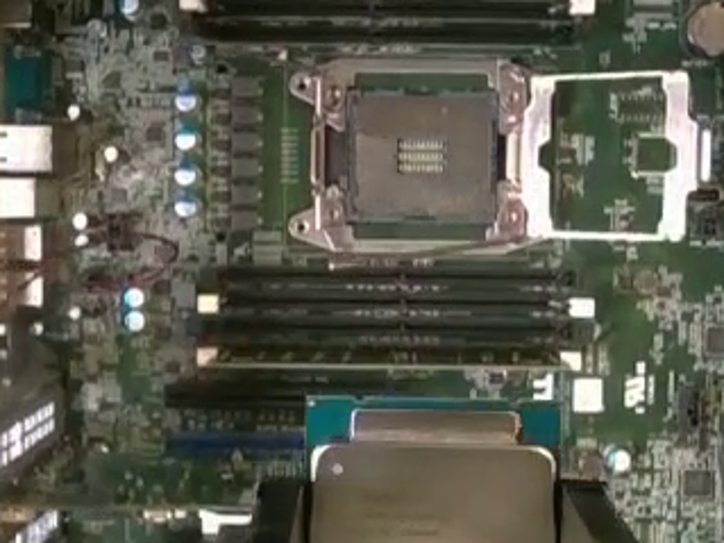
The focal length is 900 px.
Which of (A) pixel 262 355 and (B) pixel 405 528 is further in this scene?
(A) pixel 262 355

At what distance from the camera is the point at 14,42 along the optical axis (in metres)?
0.342

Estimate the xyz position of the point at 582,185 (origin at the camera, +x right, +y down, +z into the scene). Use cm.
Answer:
(8.8, -3.4, 35.6)

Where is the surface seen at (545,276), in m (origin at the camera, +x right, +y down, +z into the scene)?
(0.073, 0.002, 0.355)

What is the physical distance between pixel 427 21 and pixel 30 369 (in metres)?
0.205

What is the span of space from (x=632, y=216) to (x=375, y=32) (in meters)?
0.125

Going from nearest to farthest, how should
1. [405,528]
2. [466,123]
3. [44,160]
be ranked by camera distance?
[405,528]
[44,160]
[466,123]

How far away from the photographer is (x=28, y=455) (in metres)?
0.326

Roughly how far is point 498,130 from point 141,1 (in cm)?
15.0

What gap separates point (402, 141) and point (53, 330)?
0.158 m

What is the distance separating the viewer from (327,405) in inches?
6.54

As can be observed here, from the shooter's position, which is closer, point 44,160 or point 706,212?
point 44,160

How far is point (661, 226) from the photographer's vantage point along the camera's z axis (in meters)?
0.328

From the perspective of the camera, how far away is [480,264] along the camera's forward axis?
357 mm

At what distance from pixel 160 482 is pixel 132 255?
9.1cm

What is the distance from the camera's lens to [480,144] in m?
0.351

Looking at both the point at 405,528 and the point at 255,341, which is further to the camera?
the point at 255,341

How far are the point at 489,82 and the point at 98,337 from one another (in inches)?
7.31

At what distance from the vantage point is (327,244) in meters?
0.356

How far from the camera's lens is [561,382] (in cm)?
36.3

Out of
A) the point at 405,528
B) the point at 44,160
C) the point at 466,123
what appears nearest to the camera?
the point at 405,528

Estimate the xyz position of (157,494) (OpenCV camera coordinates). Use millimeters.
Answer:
(-70, 76, 309)

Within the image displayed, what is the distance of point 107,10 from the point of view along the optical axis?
1.152 feet
